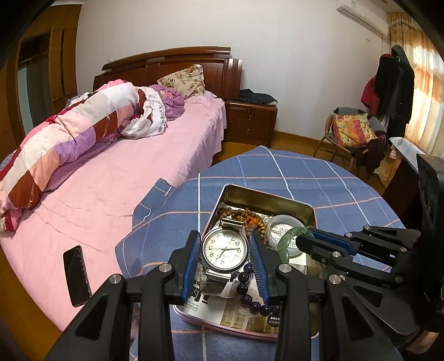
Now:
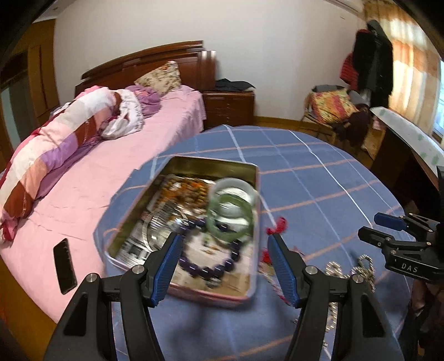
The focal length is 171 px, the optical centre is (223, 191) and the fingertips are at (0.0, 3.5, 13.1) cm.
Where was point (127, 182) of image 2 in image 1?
[163, 200]
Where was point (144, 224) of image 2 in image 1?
[201, 262]
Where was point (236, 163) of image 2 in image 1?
[292, 201]
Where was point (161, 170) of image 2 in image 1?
[218, 200]
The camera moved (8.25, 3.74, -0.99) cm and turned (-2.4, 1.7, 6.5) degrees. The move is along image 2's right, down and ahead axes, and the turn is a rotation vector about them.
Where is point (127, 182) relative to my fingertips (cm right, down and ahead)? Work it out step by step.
Match in image 1: (163, 200)
Lens distortion: too large to triangulate
Estimated depth ≈ 29.2 cm
Right of the camera ≈ -18.4 cm
Down from the camera ≈ -1.7 cm
Offset = (right, down, depth) - fingertips = (-18.4, -1.7, 29.2) - (0.0, 3.5, 13.1) = (-18.4, -5.2, 16.1) cm
Is that point where the fingertips would close? no
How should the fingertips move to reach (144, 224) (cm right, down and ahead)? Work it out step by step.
Match in image 1: (201, 262)
Lens distortion: too large to triangulate
Estimated depth ≈ 20.9 cm
Right of the camera ≈ -10.6 cm
Down from the camera ≈ 4.4 cm
Offset = (right, down, depth) - fingertips = (-10.6, 4.4, 20.9) - (0.0, 3.5, 13.1) = (-10.6, 0.9, 7.8) cm
Is that point where the fingertips would close? no
